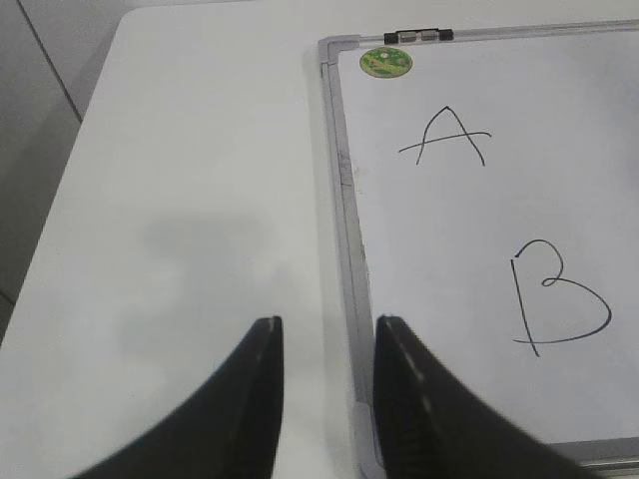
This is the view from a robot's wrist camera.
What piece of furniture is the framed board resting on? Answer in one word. Table
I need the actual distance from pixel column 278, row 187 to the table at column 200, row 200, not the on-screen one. 0.072 m
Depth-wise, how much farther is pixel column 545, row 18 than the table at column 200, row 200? 0.153 m
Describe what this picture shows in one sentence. A whiteboard with the letters A and B drawn on it in dark marker lies on a white table, with two blurry black gripper fingers at the bottom of the view.
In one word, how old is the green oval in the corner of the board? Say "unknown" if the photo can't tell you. Unknown
